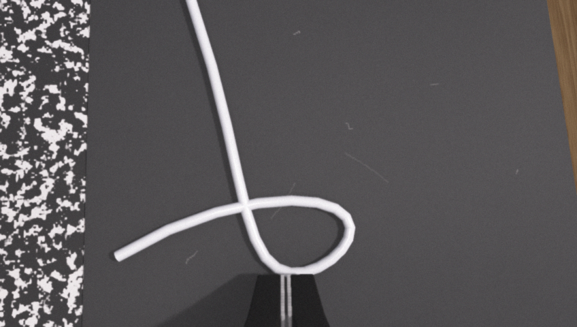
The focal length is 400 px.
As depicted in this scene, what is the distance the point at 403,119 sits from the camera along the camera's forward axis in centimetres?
15.4

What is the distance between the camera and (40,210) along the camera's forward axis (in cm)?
13.4

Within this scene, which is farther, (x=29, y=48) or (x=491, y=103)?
(x=491, y=103)

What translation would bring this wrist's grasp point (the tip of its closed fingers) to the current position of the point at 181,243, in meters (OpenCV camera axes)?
(-0.036, -0.015, 0.002)

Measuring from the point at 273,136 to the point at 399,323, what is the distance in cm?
8.3

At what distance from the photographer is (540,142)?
0.529ft

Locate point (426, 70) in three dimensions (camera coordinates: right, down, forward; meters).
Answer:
(0.054, -0.036, 0.156)

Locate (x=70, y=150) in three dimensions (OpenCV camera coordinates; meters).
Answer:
(-0.074, -0.005, 0.137)

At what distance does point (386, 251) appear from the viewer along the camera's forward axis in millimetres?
150

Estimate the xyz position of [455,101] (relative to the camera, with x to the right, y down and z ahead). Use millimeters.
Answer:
(65, -24, 157)

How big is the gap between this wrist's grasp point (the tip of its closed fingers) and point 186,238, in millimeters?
39

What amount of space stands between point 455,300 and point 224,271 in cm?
8.8

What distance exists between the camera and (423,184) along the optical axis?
15.4 cm

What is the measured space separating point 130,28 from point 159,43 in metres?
0.011

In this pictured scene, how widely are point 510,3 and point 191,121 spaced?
136 millimetres

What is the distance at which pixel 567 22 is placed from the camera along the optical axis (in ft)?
1.878

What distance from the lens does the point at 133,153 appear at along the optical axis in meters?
0.140

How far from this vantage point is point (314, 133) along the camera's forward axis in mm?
149

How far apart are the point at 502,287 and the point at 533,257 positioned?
17 millimetres

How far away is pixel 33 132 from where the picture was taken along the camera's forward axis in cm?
13.6

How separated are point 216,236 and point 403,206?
0.231 ft

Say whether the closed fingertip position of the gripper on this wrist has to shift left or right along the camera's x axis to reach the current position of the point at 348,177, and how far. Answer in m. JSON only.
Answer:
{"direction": "right", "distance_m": 0.023}
